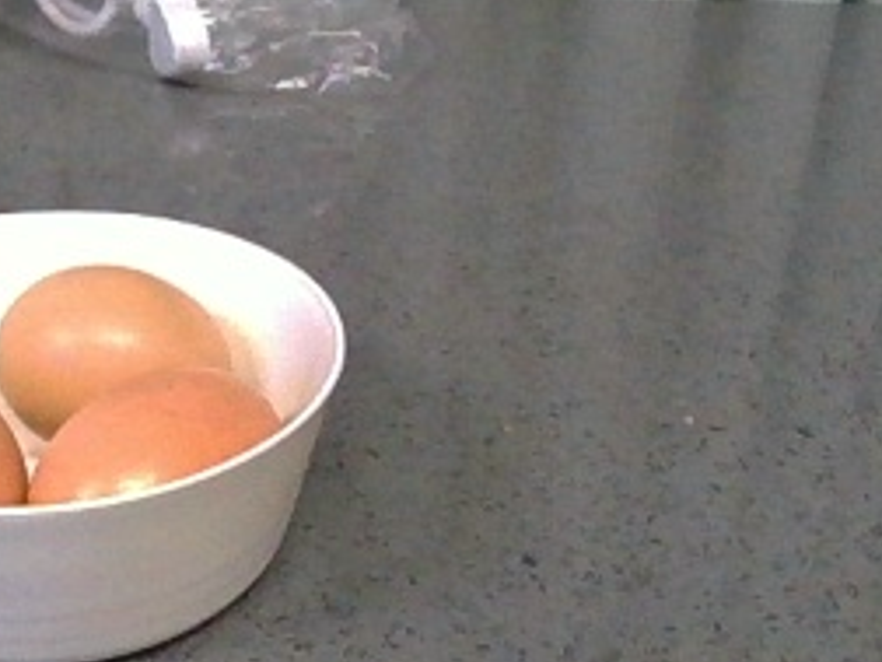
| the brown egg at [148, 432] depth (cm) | 25.0 |
